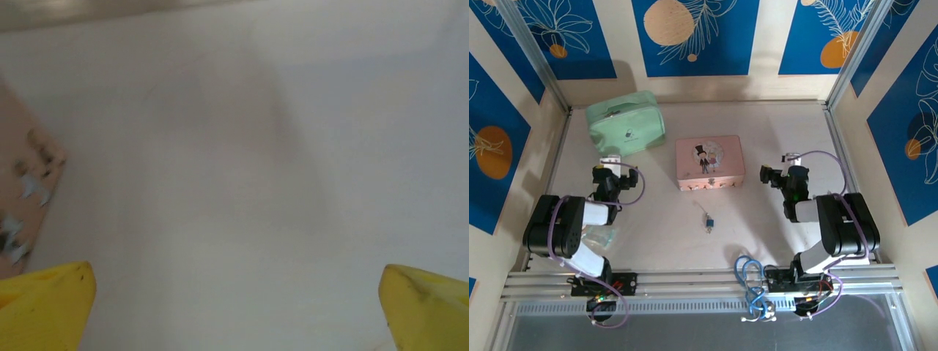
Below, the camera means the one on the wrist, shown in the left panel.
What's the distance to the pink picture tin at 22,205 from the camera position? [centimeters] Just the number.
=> 16.8
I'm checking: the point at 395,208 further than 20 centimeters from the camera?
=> nope
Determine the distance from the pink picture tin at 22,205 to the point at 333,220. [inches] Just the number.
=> 7.2
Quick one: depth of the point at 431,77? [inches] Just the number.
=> 9.1
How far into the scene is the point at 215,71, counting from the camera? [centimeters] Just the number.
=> 27.3
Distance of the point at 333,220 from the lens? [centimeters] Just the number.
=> 16.5
